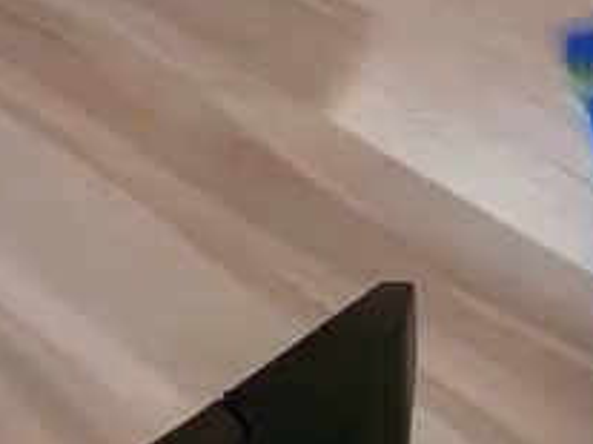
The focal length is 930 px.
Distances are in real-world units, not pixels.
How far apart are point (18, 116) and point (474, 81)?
5.80 inches

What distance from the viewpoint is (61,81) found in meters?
0.304

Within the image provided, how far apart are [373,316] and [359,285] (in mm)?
159

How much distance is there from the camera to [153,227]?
0.286 meters

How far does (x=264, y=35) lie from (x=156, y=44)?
0.119ft

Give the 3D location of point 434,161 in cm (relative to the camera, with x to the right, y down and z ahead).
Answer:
(3.7, -1.6, 24.5)

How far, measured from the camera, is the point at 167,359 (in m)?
0.281

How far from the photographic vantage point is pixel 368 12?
0.841ft

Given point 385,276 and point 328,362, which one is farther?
point 385,276

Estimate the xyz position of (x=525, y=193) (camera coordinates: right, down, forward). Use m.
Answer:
(0.059, -0.007, 0.233)

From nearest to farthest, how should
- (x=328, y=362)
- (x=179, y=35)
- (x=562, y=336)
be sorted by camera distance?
(x=328, y=362) → (x=562, y=336) → (x=179, y=35)

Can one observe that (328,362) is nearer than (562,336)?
Yes

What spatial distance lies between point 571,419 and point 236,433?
0.173 metres

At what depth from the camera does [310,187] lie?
0.262m

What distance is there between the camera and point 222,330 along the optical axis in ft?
0.896

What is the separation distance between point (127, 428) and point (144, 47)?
111 mm

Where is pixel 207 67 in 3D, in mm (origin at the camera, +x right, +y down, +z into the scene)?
(-24, -45, 280)

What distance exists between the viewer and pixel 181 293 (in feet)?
0.918

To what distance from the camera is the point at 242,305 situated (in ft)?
0.887

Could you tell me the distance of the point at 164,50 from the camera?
0.941 ft

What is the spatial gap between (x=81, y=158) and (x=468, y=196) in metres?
0.123

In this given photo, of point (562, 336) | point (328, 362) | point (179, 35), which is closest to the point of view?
point (328, 362)
